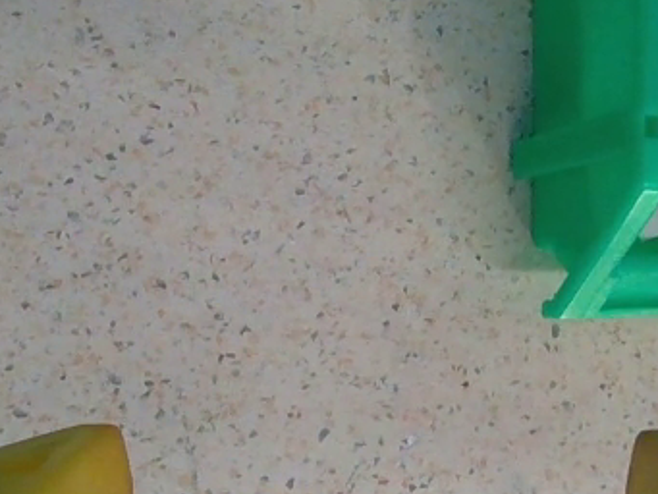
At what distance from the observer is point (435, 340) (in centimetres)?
26.9

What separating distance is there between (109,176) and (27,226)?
29 millimetres

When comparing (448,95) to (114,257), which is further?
(448,95)

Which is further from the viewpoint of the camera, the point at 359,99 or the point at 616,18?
the point at 359,99

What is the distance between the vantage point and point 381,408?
0.861 ft

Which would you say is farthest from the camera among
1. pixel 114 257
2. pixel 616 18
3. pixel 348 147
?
pixel 348 147

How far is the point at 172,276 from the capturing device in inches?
9.69

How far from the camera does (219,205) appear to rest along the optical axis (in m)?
0.251

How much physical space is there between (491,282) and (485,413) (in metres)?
0.047

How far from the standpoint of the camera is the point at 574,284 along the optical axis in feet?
0.774

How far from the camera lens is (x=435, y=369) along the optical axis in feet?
0.880

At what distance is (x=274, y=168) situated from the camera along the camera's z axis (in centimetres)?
25.6

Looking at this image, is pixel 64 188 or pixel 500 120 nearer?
pixel 64 188

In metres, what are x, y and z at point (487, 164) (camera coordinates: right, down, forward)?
(0.059, -0.031, 0.277)

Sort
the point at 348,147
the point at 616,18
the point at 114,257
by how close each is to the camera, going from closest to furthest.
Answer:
the point at 616,18 → the point at 114,257 → the point at 348,147

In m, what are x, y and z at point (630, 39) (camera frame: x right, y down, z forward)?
(0.089, -0.061, 0.213)

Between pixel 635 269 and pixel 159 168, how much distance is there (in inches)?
6.23

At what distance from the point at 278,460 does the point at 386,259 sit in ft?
0.250

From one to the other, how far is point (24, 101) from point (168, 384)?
0.328 ft

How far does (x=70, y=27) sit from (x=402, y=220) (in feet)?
0.420

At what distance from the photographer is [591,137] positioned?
0.226m

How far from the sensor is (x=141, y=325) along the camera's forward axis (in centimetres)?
24.3

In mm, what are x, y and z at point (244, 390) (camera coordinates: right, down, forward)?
(-27, 47, 251)
